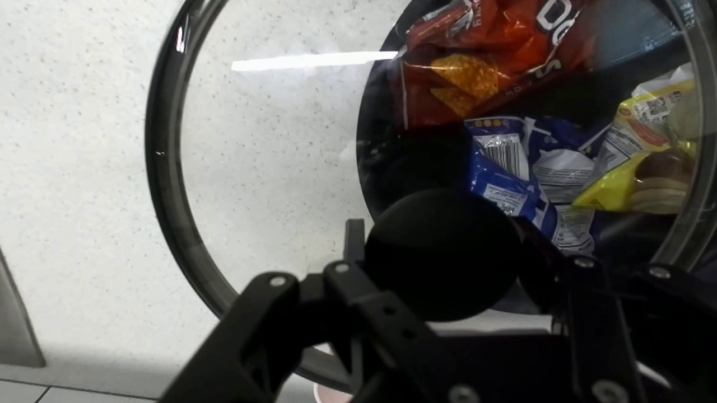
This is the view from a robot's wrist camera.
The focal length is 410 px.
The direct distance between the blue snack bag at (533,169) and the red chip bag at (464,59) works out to 104 mm.
